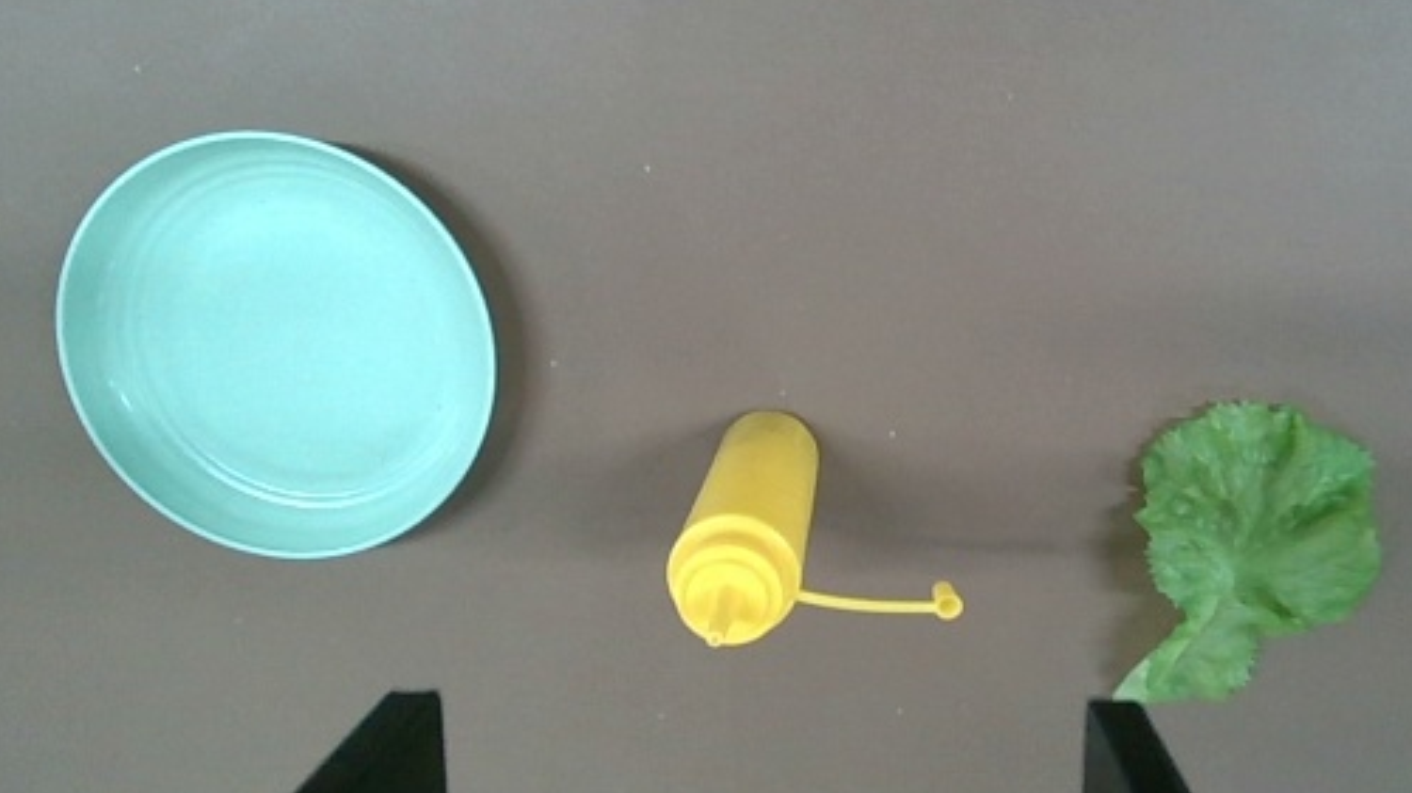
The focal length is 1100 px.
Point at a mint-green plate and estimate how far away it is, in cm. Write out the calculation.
Position in the image: (278, 334)
Edge pixels: (60, 345), (492, 345)
Apparent size = 492 − 60 = 432 px
Physical size ≈ 19.4 cm
Distance from the camera = focal length × physical size ÷ apparent size = 1100 × 19.4 ÷ 432 = 49.4 cm
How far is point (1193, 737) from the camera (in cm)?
55.3
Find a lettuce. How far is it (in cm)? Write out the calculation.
Position in the image: (1255, 517)
Edge pixels: (1242, 683), (1272, 408)
Apparent size = √((1272 − 1242)² + (683 − 408)²) = 277 px
Physical size ≈ 13.6 cm
Distance from the camera = focal length × physical size ÷ apparent size = 1100 × 13.6 ÷ 277 = 54.0 cm
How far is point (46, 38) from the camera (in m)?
0.483
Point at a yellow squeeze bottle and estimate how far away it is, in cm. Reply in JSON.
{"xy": [741, 548], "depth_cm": 37.4}
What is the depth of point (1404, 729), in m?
0.550
